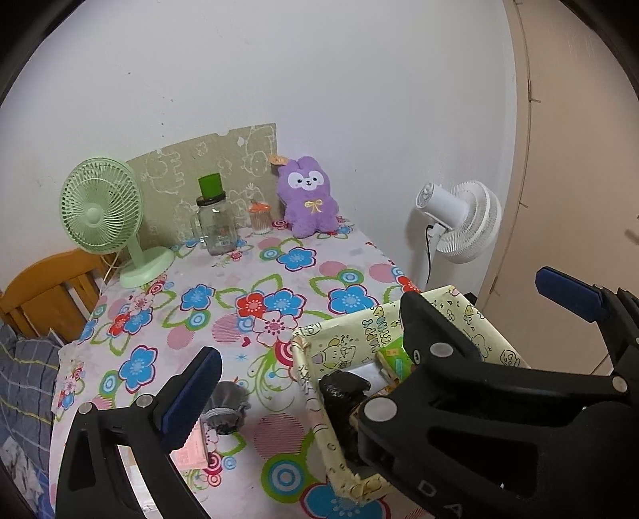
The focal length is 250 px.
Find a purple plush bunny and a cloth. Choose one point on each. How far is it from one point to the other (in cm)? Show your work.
Purple plush bunny: pixel (302, 184), depth ≈ 56.6 cm
Cloth: pixel (243, 302), depth ≈ 41.0 cm
Gap across the image ≈ 28.4 cm
Depth gap = 56.6 - 41.0 = 15.6 cm
Distance = √(gap across the image² + depth gap²) = √(28.4² + 15.6²) = 32.4 cm
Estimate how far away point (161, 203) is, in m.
0.55
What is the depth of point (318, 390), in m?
0.19
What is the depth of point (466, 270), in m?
1.16
